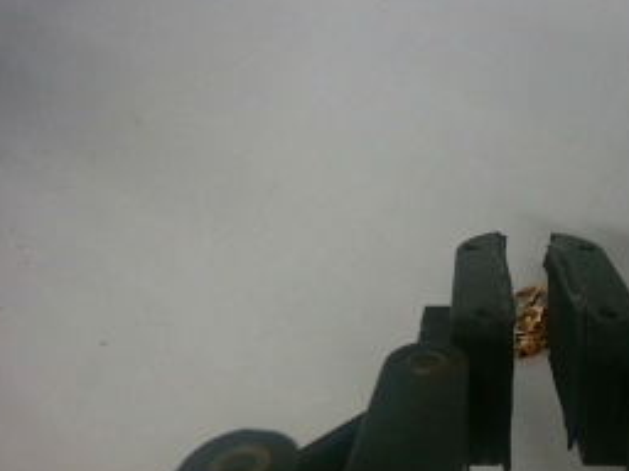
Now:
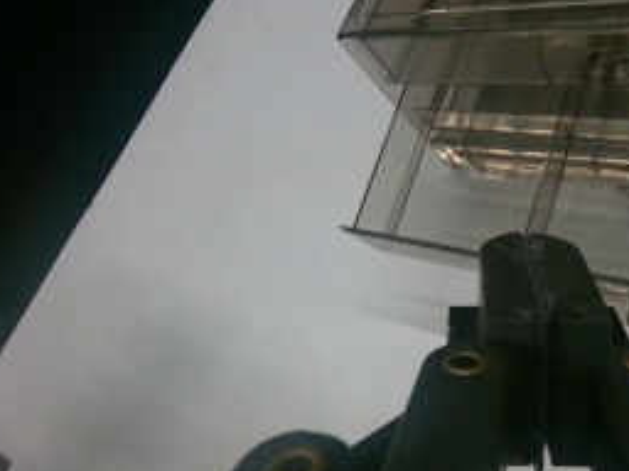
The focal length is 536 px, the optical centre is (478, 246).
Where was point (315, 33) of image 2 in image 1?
out of view
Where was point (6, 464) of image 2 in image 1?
out of view
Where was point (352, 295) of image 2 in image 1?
out of view
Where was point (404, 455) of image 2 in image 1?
on the gripper
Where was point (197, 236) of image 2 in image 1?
out of view
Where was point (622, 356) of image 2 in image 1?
on the gripper
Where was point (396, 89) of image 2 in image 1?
out of view
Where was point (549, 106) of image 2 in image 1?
out of view
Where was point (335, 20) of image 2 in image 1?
out of view
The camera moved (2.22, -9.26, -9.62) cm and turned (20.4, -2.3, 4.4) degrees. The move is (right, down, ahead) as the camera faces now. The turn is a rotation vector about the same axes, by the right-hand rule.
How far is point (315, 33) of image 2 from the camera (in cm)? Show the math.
Match in image 1: out of view, so can't triangulate
Depth by eye ≈ 39.3 cm
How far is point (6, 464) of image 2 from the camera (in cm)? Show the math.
Match in image 1: out of view, so can't triangulate
Depth by eye ≈ 19.2 cm
